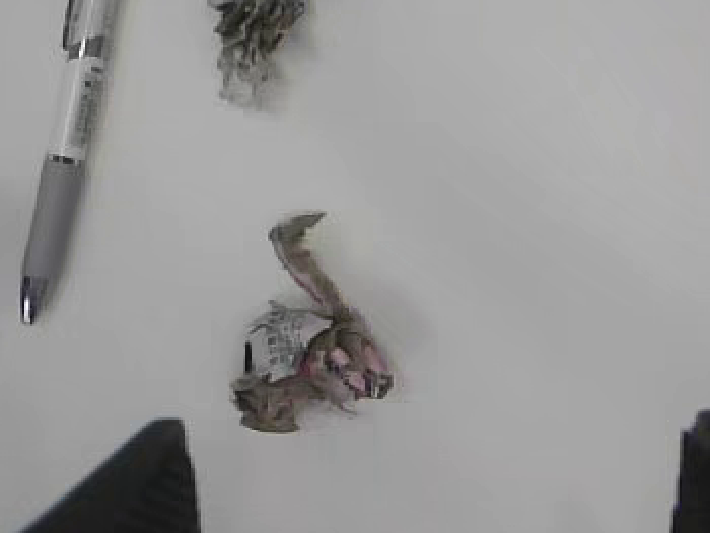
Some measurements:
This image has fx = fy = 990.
**Question:** Find the depth of pixel [491, 246]. A rough figure will do. Answer in a sentence.
**Answer:** In camera coordinates, pixel [491, 246] has a depth of 13 inches.

**Question:** Pixel [552, 461] — depth? A rough figure will do. Answer in a sentence.
**Answer:** The distance from the camera to pixel [552, 461] is 13 inches.

**Question:** camera to pixel [250, 205] distance pls
A rough figure will do. Answer in a sentence.
**Answer:** Pixel [250, 205] has a depth from the camera of 13 inches.

